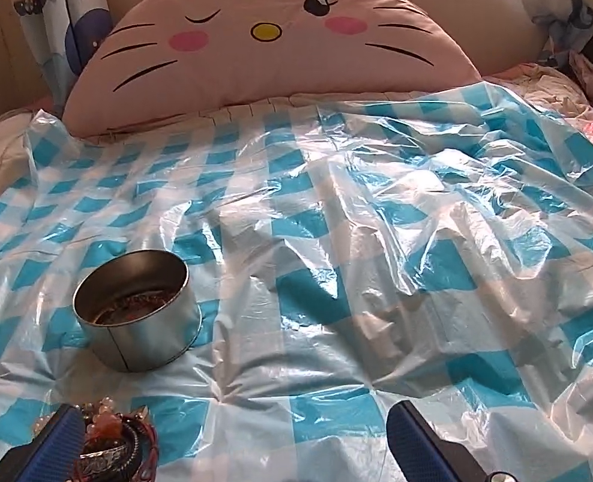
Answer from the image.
nearer item, point x=474, y=44 vs point x=436, y=221 ... point x=436, y=221
point x=183, y=367 compared to point x=155, y=238, nearer ... point x=183, y=367
deeper object, point x=449, y=86 vs point x=141, y=346 ... point x=449, y=86
estimated depth of point x=337, y=165 (cm) ... 49
measured distance point x=183, y=367 to point x=449, y=86 (cm) ... 91
point x=337, y=165 distance from point x=155, y=238 (cm) ... 25
